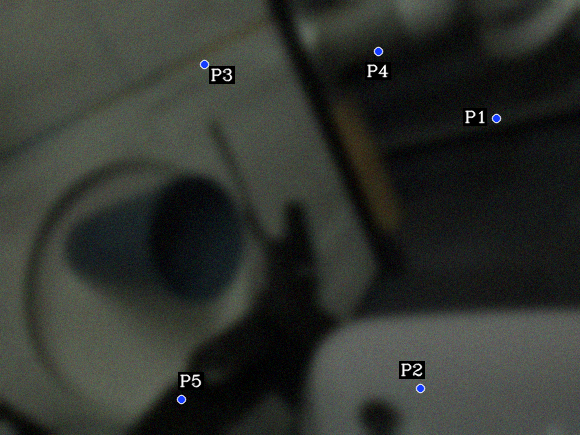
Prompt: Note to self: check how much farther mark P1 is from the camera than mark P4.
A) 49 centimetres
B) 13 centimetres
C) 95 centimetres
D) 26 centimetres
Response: D) 26 centimetres

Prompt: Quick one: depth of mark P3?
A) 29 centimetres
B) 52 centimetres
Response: B) 52 centimetres

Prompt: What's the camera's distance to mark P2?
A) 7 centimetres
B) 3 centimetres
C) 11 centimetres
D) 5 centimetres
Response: A) 7 centimetres

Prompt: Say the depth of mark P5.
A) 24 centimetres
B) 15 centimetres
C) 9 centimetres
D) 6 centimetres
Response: C) 9 centimetres

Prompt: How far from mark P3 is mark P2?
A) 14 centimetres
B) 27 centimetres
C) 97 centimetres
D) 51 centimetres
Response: D) 51 centimetres

